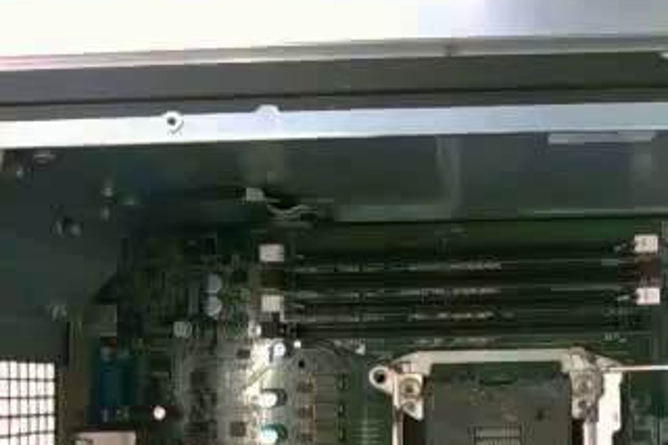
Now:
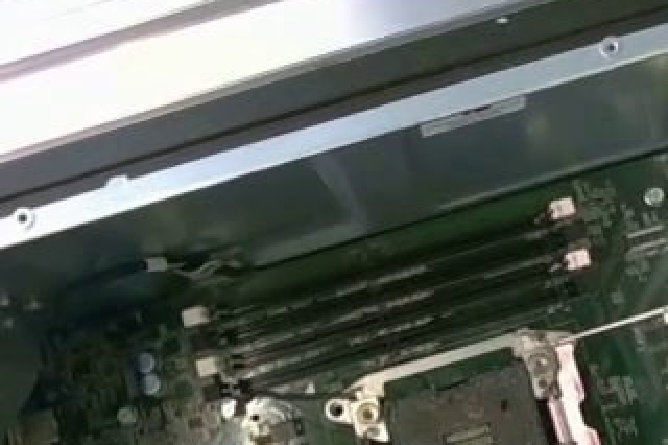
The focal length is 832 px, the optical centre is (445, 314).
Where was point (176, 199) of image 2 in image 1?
[313, 141]
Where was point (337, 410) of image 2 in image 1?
[380, 377]
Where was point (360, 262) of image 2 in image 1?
[439, 243]
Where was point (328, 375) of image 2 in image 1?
[381, 342]
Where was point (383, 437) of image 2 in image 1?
[417, 414]
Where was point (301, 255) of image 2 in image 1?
[385, 222]
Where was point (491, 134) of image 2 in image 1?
[609, 157]
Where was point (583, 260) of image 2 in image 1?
[653, 298]
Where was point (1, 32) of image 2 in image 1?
out of view
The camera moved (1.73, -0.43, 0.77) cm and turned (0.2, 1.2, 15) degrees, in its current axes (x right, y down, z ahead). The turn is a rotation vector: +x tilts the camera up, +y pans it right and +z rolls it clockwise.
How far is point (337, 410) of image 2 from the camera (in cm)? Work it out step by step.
Match in image 1: (380, 377)
Lens distortion: small
Without the rotation = (380, 377) rotated by (-0.2, -1.2, -15) degrees = (382, 397)
Shift in x = 382 - 337 = 45 px
Pixels from centre = 382 - 445 = -63 px
Depth = (focal length * move right - pixels from centre * move ahead) / shift = (832 * 1.73 - (-63) * 0.77) / 45 = (1439.36 - (-48.51)) / 45 = 1487.87 / 45 = 33.1 cm
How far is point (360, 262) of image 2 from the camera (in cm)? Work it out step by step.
Match in image 1: (439, 243)
Lens distortion: small
Without the rotation = (439, 243) rotated by (-0.2, -1.2, -15) degrees = (404, 252)
Shift in x = 404 - 360 = 44 px
Pixels from centre = 404 - 445 = -41 px
Depth = (focal length * move right - pixels from centre * move ahead) / shift = (832 * 1.73 - (-41) * 0.77) / 44 = (1439.36 - (-31.57)) / 44 = 1470.93 / 44 = 33.4 cm
